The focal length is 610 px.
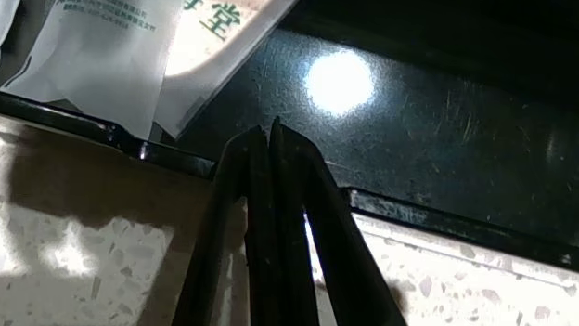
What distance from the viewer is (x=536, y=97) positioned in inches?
6.98

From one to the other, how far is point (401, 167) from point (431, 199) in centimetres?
1.2

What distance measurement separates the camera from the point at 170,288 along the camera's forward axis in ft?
0.528

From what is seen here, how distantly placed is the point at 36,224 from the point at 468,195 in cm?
11.8

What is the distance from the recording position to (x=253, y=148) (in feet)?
0.399

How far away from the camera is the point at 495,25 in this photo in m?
0.176

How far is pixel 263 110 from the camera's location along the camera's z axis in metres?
0.166

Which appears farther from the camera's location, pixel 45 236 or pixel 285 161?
pixel 45 236

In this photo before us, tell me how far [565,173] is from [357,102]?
0.199 feet

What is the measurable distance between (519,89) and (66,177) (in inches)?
5.01

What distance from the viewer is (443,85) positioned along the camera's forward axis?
174 millimetres

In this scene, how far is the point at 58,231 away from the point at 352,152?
83mm

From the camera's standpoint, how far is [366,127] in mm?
172

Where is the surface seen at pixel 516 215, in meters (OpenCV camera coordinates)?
(0.061, 0.014, 0.174)

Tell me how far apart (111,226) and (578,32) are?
13.6 cm

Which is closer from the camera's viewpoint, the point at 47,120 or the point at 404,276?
the point at 47,120

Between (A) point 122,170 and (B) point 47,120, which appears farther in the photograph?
(A) point 122,170

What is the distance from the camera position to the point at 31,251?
15.6cm

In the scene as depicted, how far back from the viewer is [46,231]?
0.518ft

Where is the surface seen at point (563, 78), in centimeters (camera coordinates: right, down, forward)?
(7.5, -2.3, 17.8)

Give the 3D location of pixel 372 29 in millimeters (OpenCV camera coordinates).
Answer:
(22, -37, 173)
